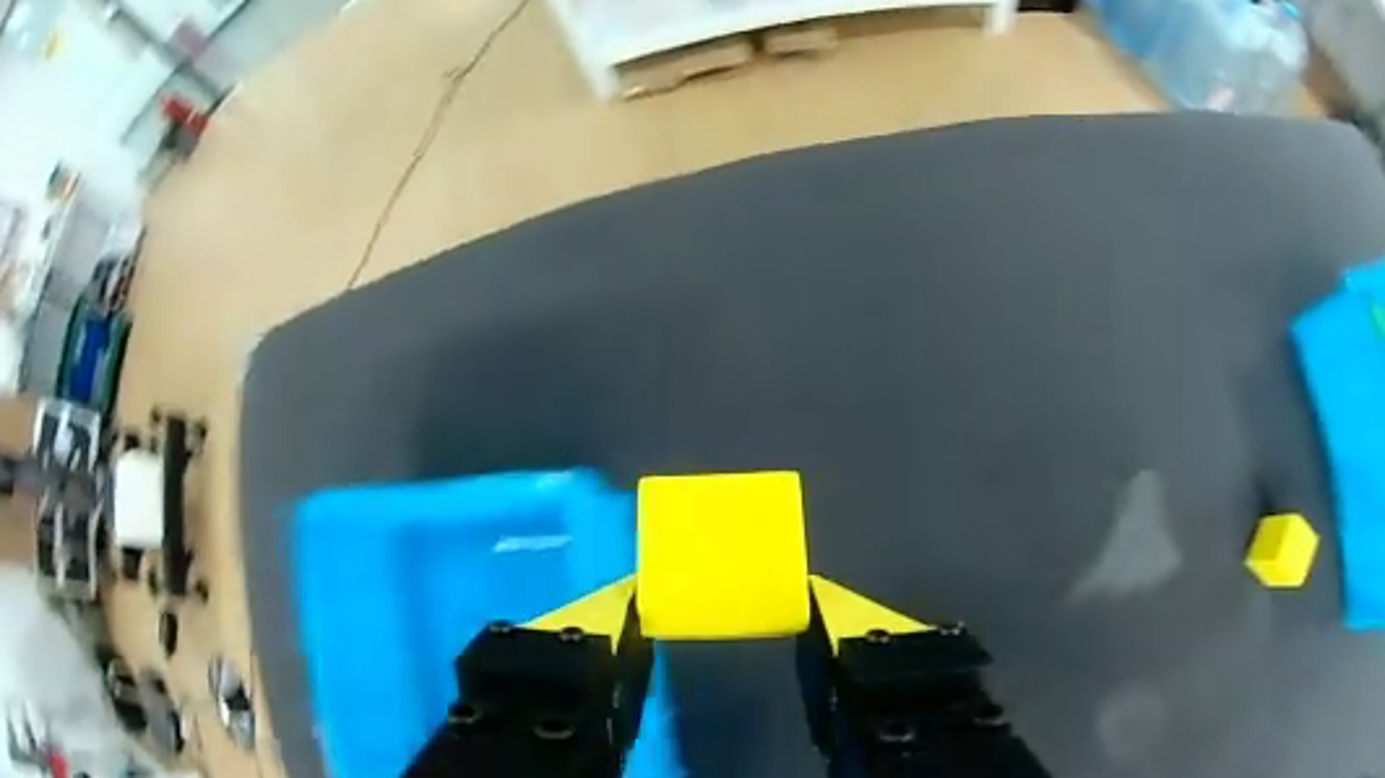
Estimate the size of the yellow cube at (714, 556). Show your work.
Actual size ≈ 3.2 cm
Endpoints: (640, 560), (806, 552)
Size in pixels = √((806 − 640)² + (560 − 552)²) = 166 px
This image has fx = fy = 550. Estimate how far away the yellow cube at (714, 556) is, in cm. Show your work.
Depth = focal length × actual size / size in pixels = 550 × 3.2 / 166 = 10.6 cm
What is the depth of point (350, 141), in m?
1.470
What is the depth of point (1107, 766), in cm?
17.6
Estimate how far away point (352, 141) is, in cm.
146.7
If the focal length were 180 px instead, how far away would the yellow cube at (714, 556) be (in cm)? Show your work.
Depth = focal length × actual size / size in pixels = 180 × 3.2 / 166 = 3.5 cm
